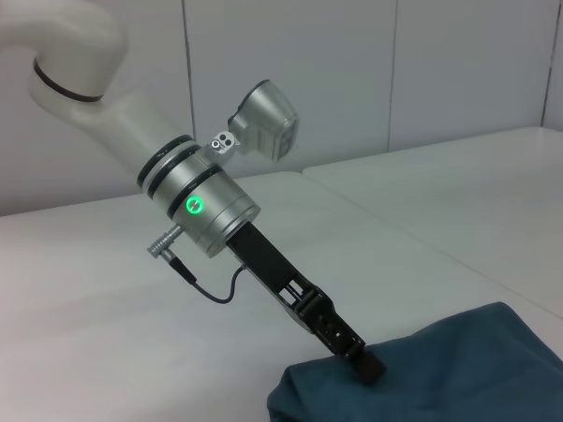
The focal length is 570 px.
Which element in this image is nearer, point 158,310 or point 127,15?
point 158,310

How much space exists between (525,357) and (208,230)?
295 mm

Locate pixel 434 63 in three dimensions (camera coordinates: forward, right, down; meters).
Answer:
(1.076, 0.289, -0.280)

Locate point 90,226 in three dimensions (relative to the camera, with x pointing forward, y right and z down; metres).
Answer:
(0.802, -0.267, 0.022)

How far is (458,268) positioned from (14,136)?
646mm

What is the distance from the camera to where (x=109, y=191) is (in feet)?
3.044

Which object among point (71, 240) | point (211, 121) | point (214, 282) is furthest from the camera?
point (211, 121)

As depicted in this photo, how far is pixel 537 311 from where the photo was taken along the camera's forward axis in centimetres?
56.5

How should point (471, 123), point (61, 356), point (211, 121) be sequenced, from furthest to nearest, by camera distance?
point (471, 123), point (211, 121), point (61, 356)

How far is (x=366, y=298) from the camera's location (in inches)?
23.60

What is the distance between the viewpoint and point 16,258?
28.02 inches

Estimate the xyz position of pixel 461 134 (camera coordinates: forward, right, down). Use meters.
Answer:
(1.173, 0.372, -0.159)

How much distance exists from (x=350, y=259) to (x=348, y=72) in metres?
0.452

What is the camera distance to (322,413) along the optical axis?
42.2cm

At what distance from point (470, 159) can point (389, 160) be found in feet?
0.486

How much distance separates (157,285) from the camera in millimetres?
640

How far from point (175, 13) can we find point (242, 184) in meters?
0.286

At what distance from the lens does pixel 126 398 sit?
46.9 centimetres

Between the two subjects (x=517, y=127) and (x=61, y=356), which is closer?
(x=61, y=356)

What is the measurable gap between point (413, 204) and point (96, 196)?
50.1 centimetres

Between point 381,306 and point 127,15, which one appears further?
point 127,15

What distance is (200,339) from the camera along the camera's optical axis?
1.775ft

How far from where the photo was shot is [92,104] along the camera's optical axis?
0.459m
